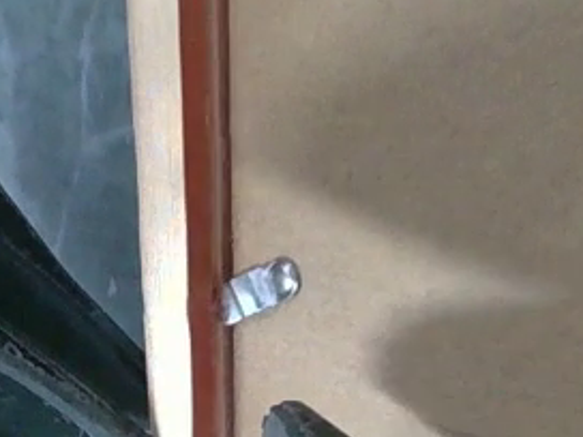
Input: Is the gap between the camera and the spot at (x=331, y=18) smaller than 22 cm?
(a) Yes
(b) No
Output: a
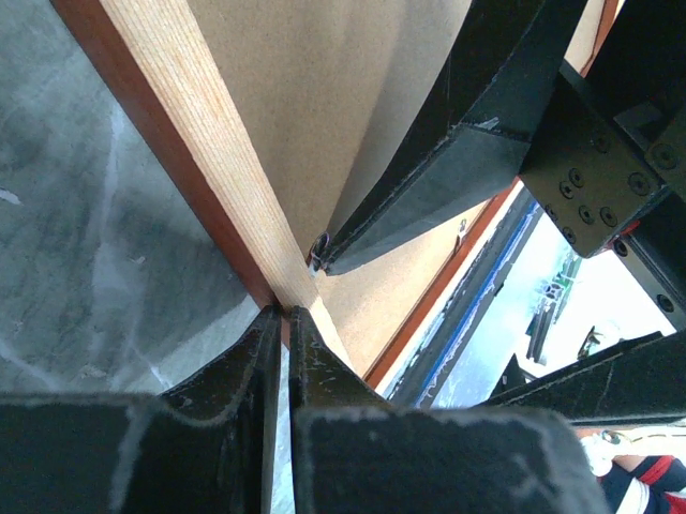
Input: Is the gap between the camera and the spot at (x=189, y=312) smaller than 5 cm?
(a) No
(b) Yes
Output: a
